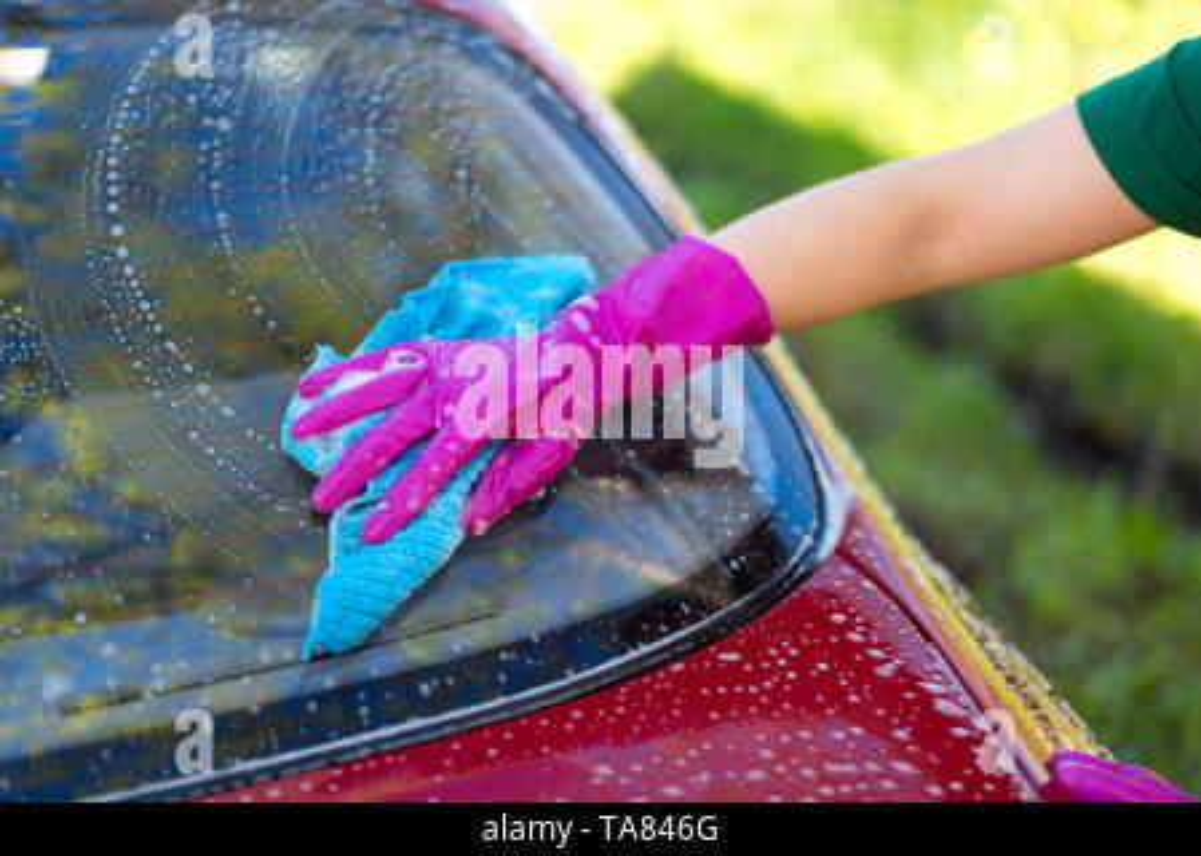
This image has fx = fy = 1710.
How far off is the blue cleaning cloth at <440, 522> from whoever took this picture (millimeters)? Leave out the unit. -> 902
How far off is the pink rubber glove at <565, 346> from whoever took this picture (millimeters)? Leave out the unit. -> 980
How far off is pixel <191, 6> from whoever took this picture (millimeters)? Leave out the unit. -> 1029
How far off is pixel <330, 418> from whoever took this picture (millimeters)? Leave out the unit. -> 917
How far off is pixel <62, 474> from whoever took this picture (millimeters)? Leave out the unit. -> 852
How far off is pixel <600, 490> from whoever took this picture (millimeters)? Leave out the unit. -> 947
